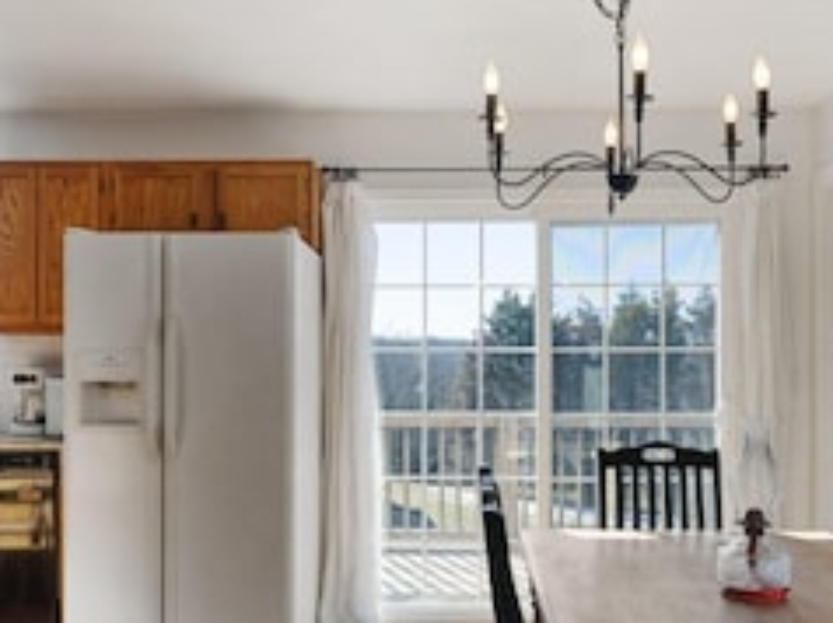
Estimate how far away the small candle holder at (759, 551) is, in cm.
215.0
